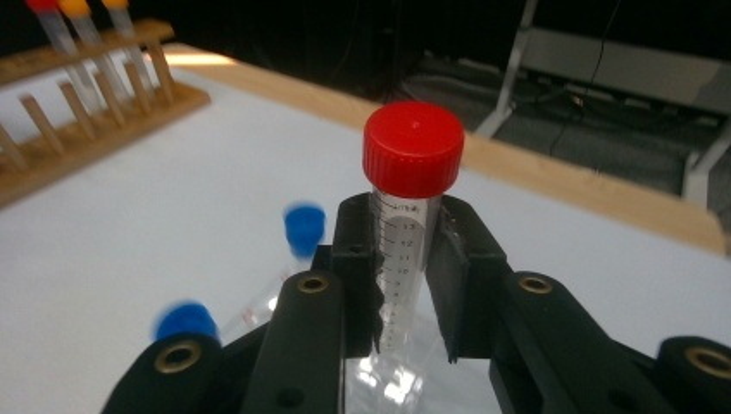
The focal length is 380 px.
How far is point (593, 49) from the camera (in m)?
1.349
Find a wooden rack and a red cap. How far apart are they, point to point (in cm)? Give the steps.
Wooden rack: at (69, 145), depth ≈ 35.4 cm
Red cap: at (414, 133), depth ≈ 6.6 cm
Gap in the image plane ≈ 29.3 cm
Depth gap = 35.4 − 6.6 = 28.8 cm
Straight-line distance = √(gap in the image plane² + depth gap²) = √(29.3² + 28.8²) = 41.1 cm
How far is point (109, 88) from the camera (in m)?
0.356
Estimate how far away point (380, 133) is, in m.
0.066
